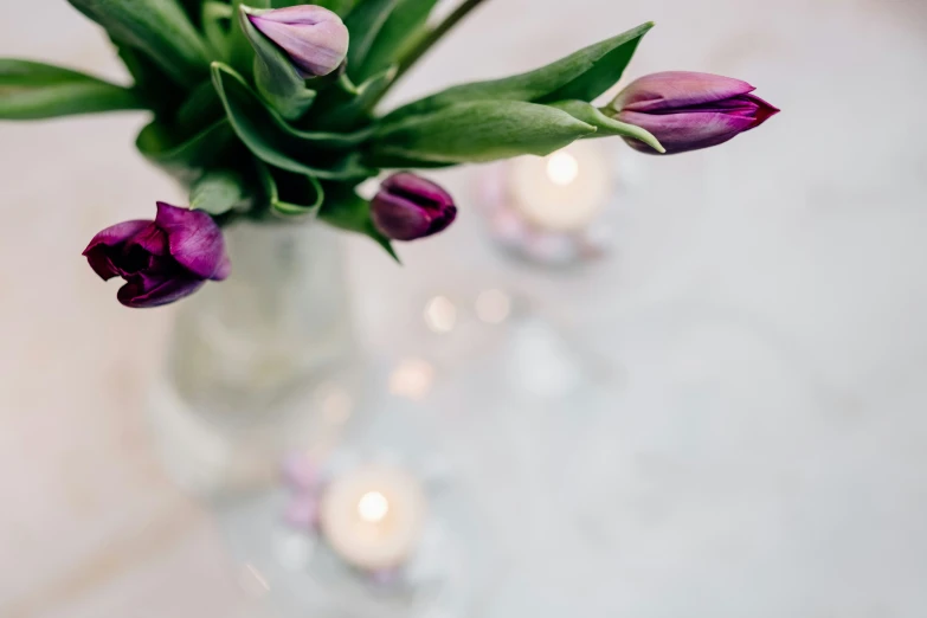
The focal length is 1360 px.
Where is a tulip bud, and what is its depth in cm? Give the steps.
Location: (689, 109)
Opposite edges: (604, 110), (778, 110)
Span in the image = 778 - 604 = 174 px
Actual span ≈ 5.2 cm
Distance from the camera = focal length · actual span / span in the image = 1360 · 5.2 / 174 = 40.6 cm
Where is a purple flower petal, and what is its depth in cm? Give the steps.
Location: (677, 91)
Opposite edges: (616, 98), (753, 87)
Span in the image = √((753 - 616)² + (98 - 87)²) = 137 px
Actual span ≈ 4.1 cm
Distance from the camera = focal length · actual span / span in the image = 1360 · 4.1 / 137 = 40.7 cm
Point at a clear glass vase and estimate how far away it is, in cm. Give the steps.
Location: (258, 360)
Opposite edges: (201, 493), (317, 225)
Span in the image = √((317 - 201)² + (493 - 225)²) = 292 px
Actual span ≈ 13.7 cm
Distance from the camera = focal length · actual span / span in the image = 1360 · 13.7 / 292 = 63.8 cm
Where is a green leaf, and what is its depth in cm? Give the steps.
Location: (545, 79)
Opposite edges: (386, 117), (651, 25)
Span in the image = √((651 - 386)² + (117 - 25)²) = 281 px
Actual span ≈ 9.1 cm
Distance from the camera = focal length · actual span / span in the image = 1360 · 9.1 / 281 = 44.0 cm
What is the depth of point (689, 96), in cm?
40.2
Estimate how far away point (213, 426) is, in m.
0.680
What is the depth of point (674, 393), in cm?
75.4
